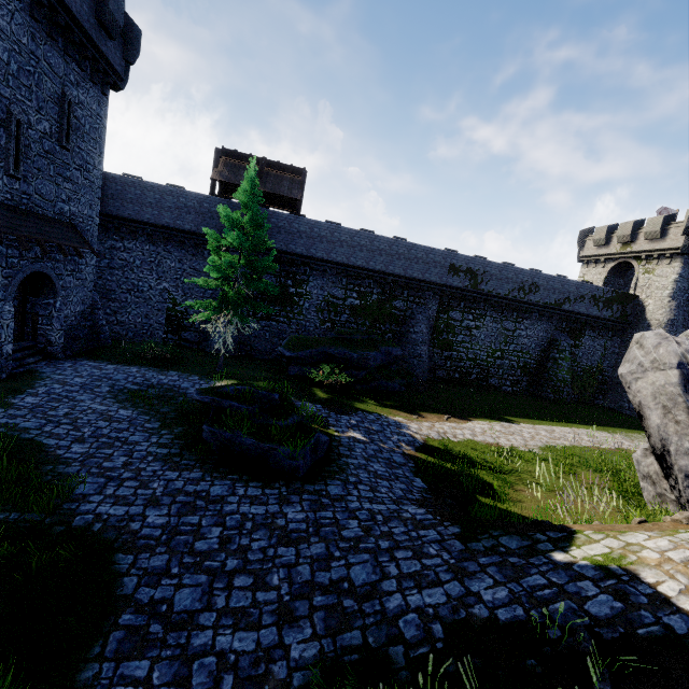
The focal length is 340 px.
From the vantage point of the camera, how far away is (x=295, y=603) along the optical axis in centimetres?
547

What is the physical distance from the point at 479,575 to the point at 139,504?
676 centimetres

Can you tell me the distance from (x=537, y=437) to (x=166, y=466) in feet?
55.2

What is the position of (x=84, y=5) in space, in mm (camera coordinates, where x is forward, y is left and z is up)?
(14188, 10707, 13944)

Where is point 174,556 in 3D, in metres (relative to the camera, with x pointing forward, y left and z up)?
(6.16, 3.03, -3.78)

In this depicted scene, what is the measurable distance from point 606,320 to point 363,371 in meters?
24.3

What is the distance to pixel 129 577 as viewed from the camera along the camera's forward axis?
561cm

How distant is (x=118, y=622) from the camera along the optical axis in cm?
490

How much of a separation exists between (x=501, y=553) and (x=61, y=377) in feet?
53.7

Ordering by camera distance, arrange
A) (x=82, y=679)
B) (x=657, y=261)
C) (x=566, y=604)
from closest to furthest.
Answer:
(x=82, y=679)
(x=566, y=604)
(x=657, y=261)

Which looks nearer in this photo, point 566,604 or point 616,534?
point 566,604

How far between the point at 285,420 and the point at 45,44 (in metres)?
17.0

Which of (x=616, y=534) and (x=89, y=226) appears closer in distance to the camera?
(x=616, y=534)

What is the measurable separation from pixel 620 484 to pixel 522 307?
19730 millimetres

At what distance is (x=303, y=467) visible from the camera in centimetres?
920

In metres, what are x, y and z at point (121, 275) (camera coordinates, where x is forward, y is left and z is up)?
(23.33, 15.13, 4.70)

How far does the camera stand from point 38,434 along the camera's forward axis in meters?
9.32

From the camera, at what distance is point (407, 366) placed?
87.1ft

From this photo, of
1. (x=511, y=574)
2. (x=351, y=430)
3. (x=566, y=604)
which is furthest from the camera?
(x=351, y=430)

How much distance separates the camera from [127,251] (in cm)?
2316

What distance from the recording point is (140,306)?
23875 mm

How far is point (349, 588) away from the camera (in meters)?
5.68

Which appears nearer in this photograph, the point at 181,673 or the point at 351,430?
the point at 181,673
